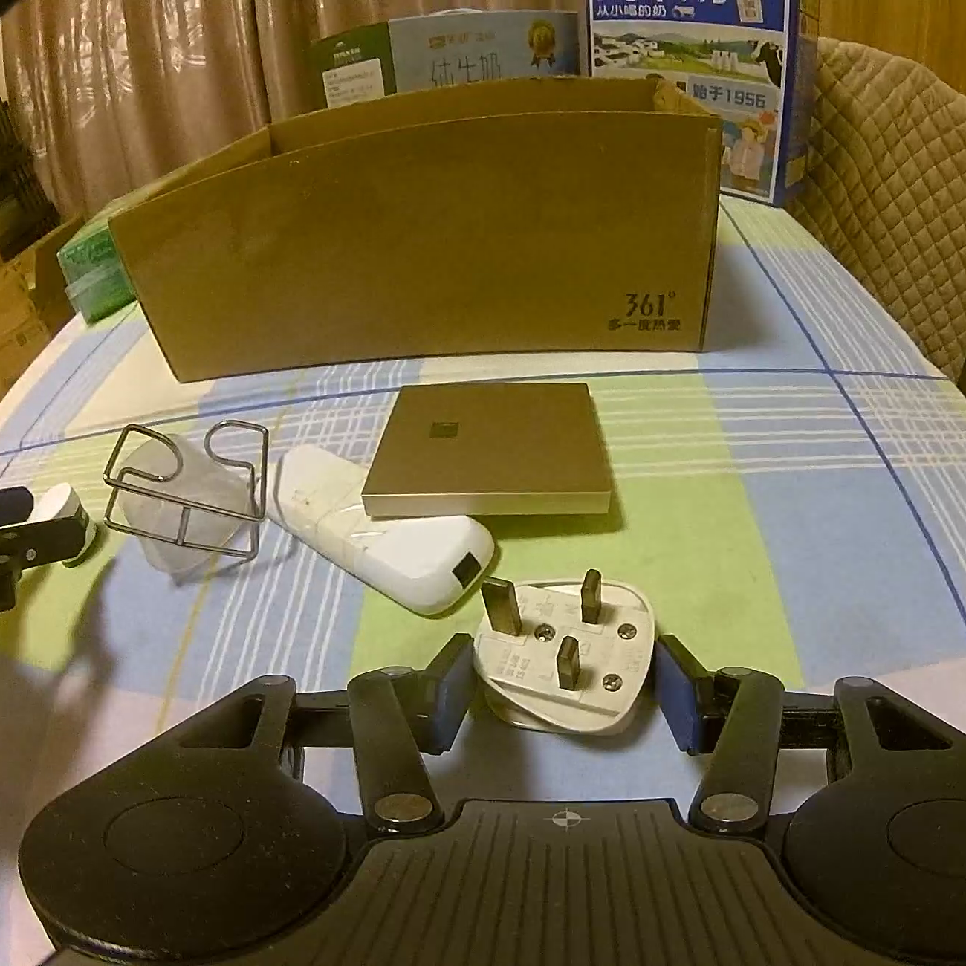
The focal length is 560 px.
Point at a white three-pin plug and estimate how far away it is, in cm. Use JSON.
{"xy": [567, 653], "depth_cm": 11.7}
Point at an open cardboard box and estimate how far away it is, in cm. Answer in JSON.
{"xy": [434, 244], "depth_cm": 23.6}
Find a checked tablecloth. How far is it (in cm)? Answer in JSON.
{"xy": [826, 475], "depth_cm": 21.9}
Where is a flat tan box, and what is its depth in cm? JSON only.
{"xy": [493, 452], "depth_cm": 20.8}
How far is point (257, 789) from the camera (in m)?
0.055
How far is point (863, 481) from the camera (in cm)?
21.6
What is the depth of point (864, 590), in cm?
18.0
